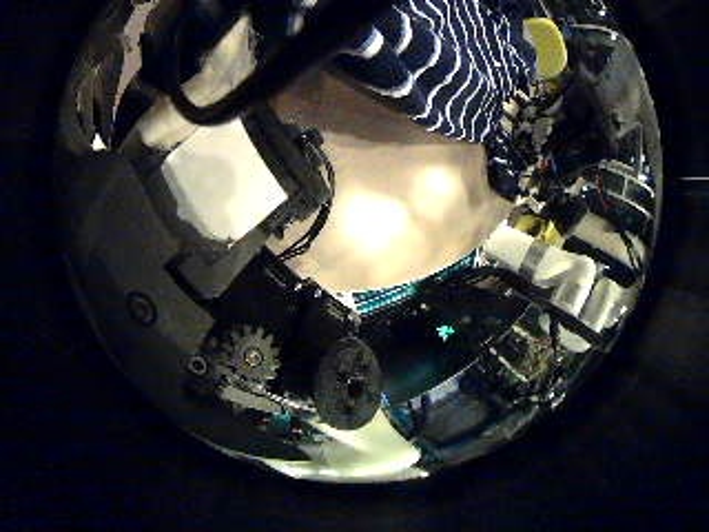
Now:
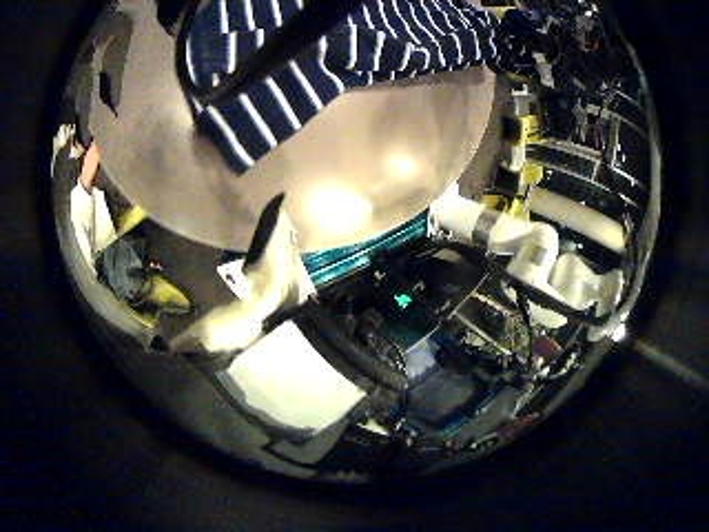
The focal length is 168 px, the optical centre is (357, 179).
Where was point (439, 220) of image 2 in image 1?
[488, 252]
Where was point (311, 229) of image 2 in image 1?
[374, 270]
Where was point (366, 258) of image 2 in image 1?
[414, 289]
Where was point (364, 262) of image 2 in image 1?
[411, 293]
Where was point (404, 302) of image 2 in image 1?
[445, 333]
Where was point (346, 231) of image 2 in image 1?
[407, 271]
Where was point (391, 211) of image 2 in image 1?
[451, 249]
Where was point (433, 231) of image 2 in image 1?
[479, 262]
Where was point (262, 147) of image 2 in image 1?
moved
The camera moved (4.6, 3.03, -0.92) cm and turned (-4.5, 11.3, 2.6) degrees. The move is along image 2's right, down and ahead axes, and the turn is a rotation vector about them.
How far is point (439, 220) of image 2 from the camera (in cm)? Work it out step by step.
Match in image 1: (488, 252)
Lens distortion: too large to triangulate
Depth ≈ 41.2 cm
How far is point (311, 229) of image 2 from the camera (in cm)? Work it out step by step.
Match in image 1: (374, 270)
Lens distortion: too large to triangulate
Depth ≈ 20.2 cm
